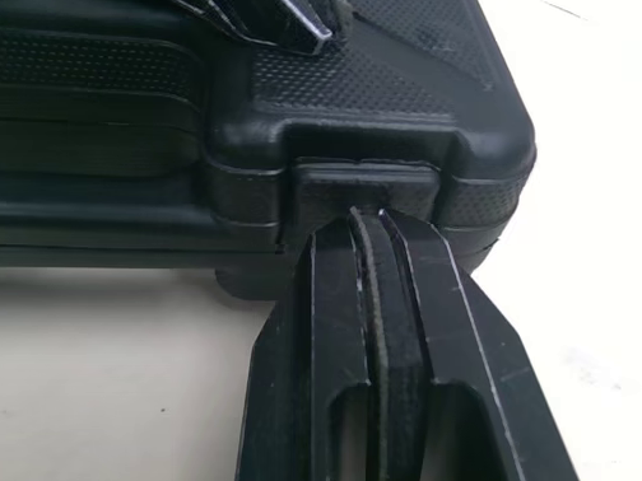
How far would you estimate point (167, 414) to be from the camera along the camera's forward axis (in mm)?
109

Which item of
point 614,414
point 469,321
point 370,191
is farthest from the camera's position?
point 614,414

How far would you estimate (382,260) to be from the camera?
0.069 meters

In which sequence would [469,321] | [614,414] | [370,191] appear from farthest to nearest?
[614,414], [370,191], [469,321]

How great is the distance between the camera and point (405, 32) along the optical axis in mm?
101

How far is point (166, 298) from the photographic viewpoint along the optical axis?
0.407ft

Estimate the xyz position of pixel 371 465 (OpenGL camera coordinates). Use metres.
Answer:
(0.006, -0.027, -0.059)

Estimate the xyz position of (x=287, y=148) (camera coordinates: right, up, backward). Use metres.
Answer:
(-0.006, 0.016, -0.086)

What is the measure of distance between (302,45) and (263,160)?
0.024 m

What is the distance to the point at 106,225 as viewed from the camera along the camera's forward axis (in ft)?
0.319

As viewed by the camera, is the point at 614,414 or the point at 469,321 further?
the point at 614,414

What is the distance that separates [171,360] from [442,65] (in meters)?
0.087

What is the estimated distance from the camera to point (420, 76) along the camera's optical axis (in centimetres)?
9.4

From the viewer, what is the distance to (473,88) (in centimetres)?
9.4

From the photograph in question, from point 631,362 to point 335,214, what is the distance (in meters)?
0.091

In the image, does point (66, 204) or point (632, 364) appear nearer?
point (66, 204)

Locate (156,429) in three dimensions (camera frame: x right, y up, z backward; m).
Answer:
(-0.035, -0.040, -0.107)

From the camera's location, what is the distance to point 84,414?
0.354 feet

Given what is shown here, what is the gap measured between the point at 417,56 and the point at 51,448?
108mm

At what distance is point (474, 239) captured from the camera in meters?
0.105

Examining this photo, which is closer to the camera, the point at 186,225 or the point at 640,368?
the point at 186,225
